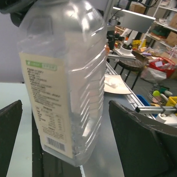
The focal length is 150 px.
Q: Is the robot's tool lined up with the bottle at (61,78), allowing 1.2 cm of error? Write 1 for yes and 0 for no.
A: 0
